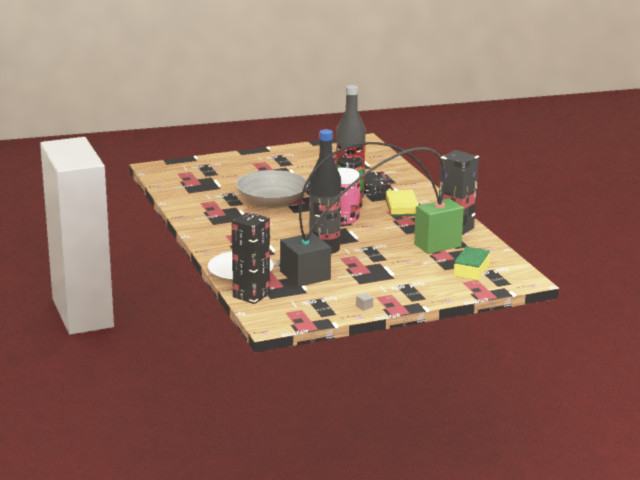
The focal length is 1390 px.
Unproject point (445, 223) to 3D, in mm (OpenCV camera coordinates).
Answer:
(302, -40, 3347)

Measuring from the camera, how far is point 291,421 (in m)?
4.240

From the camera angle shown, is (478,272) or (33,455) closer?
(478,272)

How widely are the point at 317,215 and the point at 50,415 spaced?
54.55 inches

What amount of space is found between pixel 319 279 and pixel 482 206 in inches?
104.34

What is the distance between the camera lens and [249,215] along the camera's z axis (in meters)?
3.085

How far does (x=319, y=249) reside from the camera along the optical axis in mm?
3178

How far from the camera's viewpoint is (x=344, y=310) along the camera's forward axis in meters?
3.089

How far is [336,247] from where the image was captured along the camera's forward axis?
3357 mm

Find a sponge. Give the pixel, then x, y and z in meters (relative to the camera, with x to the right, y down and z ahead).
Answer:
(471,263), at (0.352, 0.055, 3.226)

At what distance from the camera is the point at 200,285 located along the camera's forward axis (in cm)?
507.3

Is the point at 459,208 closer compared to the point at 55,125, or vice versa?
the point at 459,208

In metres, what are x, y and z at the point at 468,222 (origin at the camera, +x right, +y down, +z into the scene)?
(0.370, -0.044, 3.467)

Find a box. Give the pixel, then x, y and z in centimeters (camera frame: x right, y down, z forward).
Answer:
[461,184], at (34.6, -13.6, 339.6)

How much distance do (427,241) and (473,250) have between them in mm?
120

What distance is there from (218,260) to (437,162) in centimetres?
304.5

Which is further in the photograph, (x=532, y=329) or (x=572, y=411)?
(x=532, y=329)

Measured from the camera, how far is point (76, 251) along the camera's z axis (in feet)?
15.112

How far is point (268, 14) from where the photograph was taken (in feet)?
21.323
